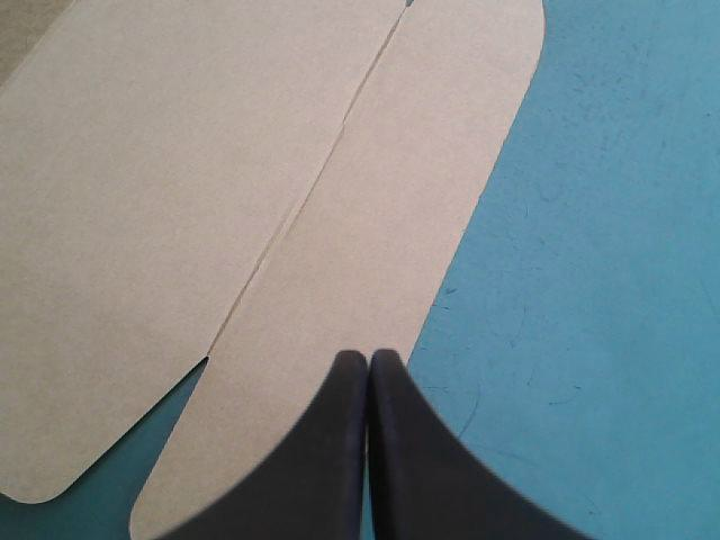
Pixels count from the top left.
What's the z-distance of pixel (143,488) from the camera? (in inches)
Around 11.0 inches.
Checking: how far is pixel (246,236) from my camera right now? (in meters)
Approximately 0.328 meters.
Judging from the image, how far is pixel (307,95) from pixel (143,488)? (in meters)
0.246 meters
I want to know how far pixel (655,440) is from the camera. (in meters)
Maybe 0.313 meters.
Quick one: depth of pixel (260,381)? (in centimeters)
Close to 30.2 centimeters.
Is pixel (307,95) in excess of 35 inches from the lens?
No.
